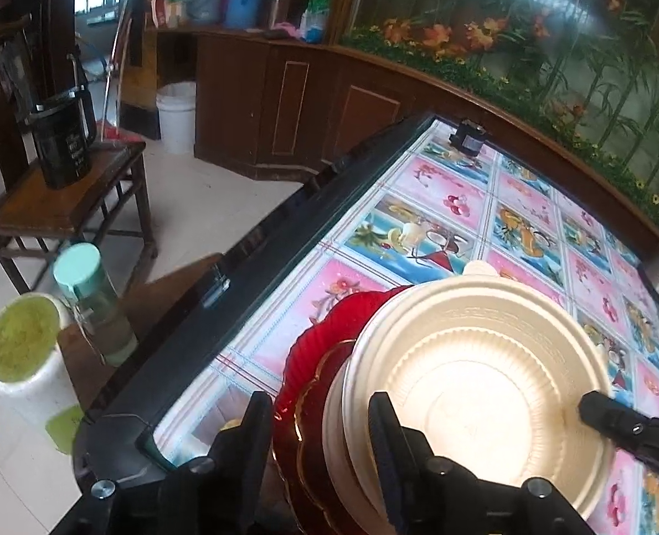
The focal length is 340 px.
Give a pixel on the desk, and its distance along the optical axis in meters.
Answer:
(441, 215), 0.405 meters

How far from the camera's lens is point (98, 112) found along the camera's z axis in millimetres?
1720

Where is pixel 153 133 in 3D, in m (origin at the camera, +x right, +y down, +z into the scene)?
(-1.030, -0.839, 1.741)

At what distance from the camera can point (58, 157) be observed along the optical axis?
2.085ft

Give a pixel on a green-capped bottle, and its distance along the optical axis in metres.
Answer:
[92,304], 0.324 metres

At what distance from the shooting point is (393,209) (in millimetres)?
386

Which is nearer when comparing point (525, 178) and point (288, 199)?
point (288, 199)

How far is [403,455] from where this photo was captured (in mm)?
79

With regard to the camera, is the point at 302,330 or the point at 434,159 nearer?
the point at 302,330

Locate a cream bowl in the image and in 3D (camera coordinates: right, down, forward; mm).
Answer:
(485, 398), at (89, 71, 167)

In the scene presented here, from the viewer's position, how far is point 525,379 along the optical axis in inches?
6.72

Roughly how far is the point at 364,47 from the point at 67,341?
1428mm

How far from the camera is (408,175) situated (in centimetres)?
45.8

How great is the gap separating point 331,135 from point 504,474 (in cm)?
154.5

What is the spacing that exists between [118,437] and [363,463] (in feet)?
0.489

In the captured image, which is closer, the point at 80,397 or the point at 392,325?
the point at 392,325

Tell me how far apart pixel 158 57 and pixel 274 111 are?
0.847 m

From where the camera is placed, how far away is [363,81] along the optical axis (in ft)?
4.192

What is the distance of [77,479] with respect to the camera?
0.145 metres

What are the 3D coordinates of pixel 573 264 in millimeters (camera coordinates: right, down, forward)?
(375, -18, 428)
